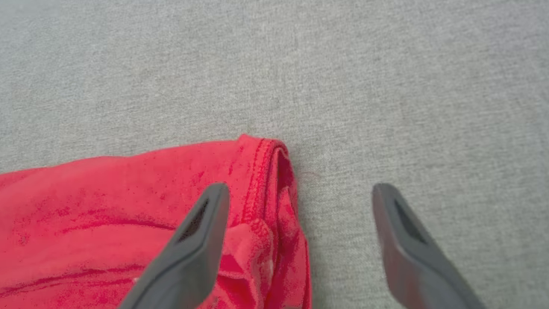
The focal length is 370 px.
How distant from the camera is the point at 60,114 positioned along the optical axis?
260 mm

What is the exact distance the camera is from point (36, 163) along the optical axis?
0.794 ft

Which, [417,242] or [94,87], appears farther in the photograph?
[94,87]

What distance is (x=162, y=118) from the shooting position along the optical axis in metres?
0.229

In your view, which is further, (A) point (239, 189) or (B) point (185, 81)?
(B) point (185, 81)

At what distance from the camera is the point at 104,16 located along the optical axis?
0.312 metres

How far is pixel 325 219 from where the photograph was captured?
0.171 m

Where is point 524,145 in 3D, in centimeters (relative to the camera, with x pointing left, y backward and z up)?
(-11.5, -16.0, 0.4)

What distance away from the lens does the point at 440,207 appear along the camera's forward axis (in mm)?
159

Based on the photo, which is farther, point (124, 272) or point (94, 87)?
point (94, 87)

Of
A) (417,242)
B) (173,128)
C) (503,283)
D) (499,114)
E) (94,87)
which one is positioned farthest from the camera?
(94,87)

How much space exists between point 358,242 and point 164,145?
0.124 meters

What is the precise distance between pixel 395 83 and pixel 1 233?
9.43 inches

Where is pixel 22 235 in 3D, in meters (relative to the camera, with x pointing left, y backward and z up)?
(0.143, -0.210, -0.046)

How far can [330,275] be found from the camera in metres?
0.160

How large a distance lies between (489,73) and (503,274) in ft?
0.331

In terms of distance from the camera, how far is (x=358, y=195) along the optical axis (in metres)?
0.172

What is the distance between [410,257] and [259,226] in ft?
0.284

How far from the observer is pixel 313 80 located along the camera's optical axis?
8.26 inches

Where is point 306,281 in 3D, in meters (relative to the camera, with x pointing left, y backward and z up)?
(-0.014, -0.156, -0.055)

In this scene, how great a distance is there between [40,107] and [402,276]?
28.4 cm

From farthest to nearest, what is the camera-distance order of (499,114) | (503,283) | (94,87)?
(94,87) → (499,114) → (503,283)

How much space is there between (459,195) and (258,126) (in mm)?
108
